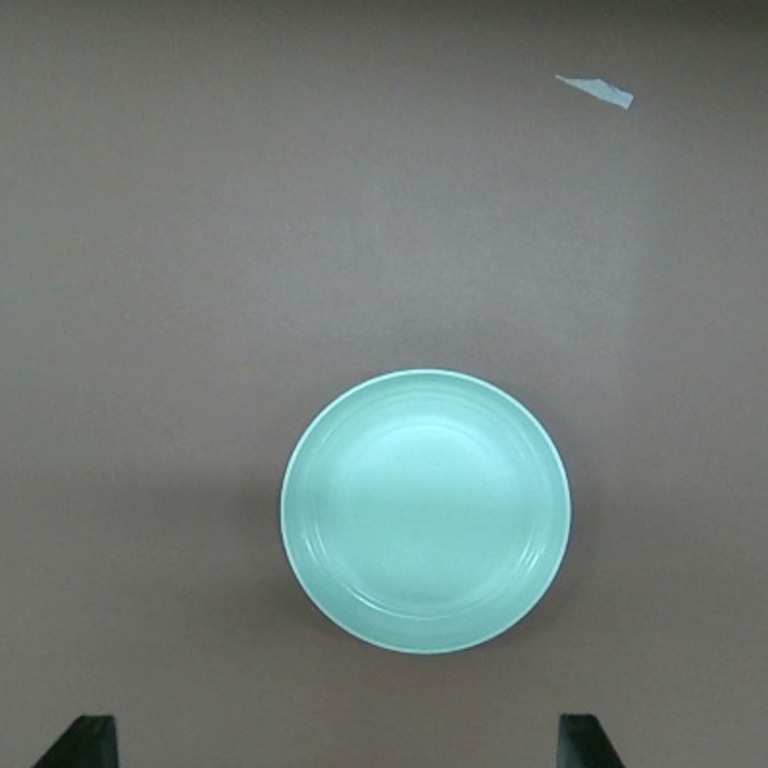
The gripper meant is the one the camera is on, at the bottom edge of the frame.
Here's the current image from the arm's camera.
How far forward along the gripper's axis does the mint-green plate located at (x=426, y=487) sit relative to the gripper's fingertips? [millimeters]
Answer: about 367 millimeters
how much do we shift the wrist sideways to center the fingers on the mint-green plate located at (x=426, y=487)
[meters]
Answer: 0.037 meters to the right
